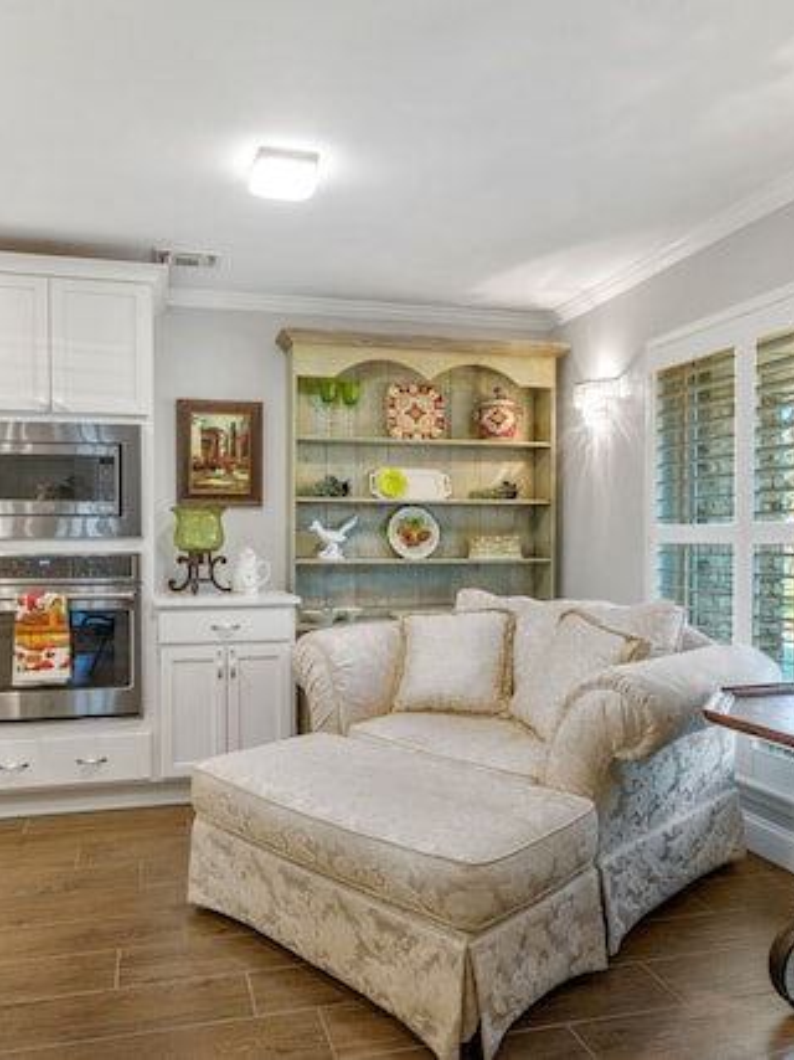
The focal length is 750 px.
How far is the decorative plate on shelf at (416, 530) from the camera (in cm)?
409.8
